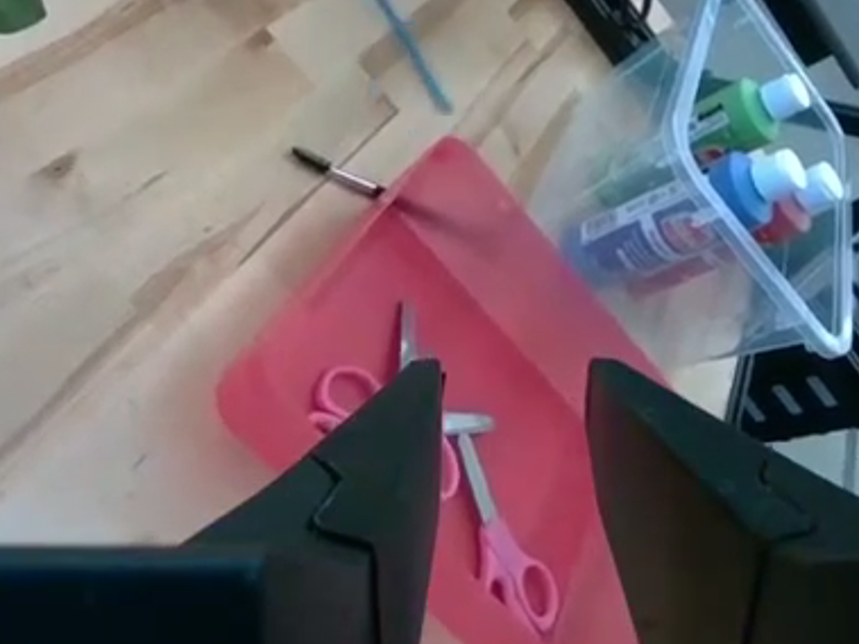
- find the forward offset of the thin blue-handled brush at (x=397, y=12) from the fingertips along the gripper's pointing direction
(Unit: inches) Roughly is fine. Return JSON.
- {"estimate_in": 17}
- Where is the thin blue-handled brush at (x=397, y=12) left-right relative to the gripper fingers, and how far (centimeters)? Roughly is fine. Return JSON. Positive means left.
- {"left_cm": 5}
